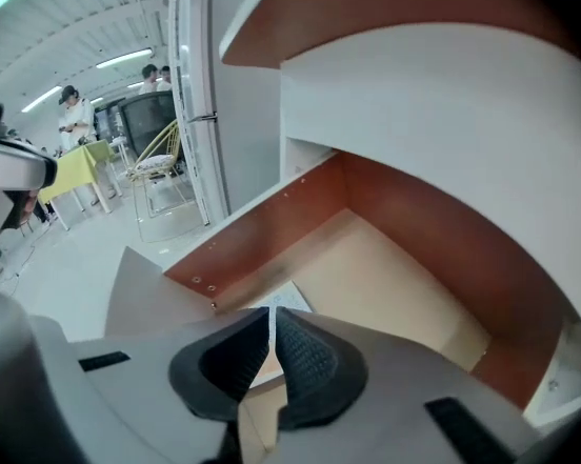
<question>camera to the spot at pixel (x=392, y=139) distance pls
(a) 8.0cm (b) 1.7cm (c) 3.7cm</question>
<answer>(a) 8.0cm</answer>
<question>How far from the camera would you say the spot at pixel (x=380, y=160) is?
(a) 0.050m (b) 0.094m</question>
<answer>(b) 0.094m</answer>
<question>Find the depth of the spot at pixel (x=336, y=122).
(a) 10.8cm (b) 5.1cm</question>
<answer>(a) 10.8cm</answer>
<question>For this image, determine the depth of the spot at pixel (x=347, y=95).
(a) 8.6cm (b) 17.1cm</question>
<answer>(a) 8.6cm</answer>
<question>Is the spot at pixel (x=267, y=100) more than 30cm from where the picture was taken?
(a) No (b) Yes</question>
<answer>(b) Yes</answer>
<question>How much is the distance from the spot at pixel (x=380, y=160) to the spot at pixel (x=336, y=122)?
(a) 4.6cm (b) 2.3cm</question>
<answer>(a) 4.6cm</answer>
